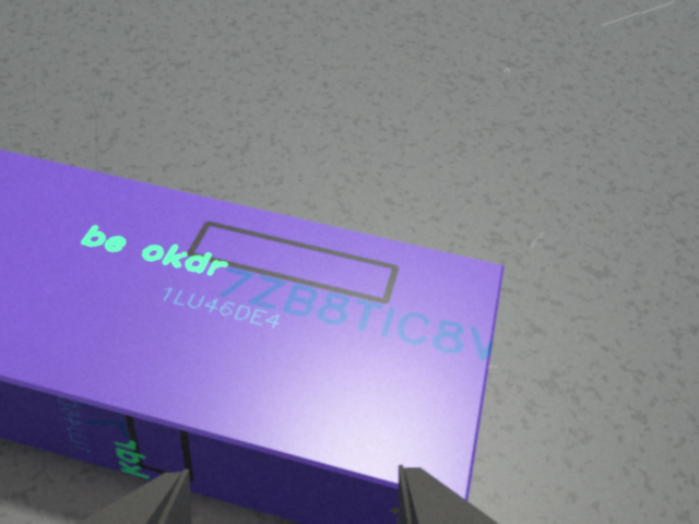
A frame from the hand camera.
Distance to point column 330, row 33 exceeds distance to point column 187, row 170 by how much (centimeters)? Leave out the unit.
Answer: 7.4
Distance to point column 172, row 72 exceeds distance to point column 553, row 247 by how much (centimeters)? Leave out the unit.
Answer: 5.5
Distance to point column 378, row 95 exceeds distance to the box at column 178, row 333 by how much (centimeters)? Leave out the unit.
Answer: 12.7
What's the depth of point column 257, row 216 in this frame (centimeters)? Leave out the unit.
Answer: 20.8
